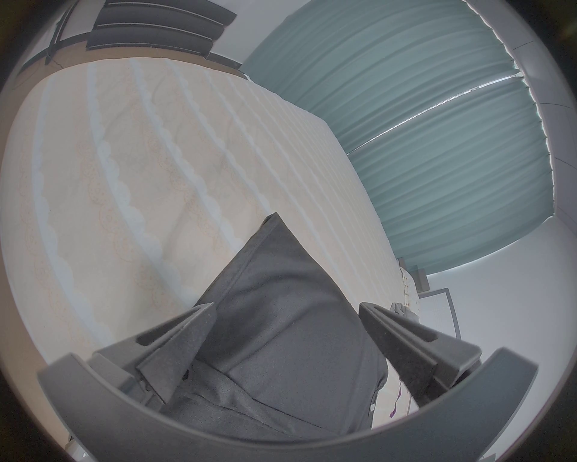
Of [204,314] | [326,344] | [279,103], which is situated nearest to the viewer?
[204,314]

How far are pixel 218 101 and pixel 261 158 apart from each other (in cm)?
14.4

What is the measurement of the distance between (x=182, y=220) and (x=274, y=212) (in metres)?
0.126

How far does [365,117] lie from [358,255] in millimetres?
1379

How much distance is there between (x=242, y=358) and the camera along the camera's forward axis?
12.2cm

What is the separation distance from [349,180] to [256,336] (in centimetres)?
81.4

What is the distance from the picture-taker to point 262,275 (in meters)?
0.178

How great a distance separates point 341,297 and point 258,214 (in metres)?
0.227

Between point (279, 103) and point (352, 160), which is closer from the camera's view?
point (279, 103)

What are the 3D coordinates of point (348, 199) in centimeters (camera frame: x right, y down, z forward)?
(23.8, -12.6, 59.3)

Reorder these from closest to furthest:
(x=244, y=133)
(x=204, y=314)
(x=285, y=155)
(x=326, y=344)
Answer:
(x=204, y=314)
(x=326, y=344)
(x=244, y=133)
(x=285, y=155)

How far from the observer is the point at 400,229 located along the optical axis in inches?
57.97

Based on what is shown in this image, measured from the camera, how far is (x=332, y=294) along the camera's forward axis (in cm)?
26.8

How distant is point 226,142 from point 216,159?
48 mm

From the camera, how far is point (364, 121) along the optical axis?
45.27 inches

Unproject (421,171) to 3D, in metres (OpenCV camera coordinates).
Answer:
(1.225, -0.546, 1.104)

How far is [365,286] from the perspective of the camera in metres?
0.428

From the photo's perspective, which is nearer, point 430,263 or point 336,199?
point 336,199

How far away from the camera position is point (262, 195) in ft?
0.758

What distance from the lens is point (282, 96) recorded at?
136.8 centimetres

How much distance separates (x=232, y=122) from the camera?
23.6cm

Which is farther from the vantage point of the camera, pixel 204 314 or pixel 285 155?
pixel 285 155

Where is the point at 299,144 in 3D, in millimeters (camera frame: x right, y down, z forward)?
(34, -260, 429)
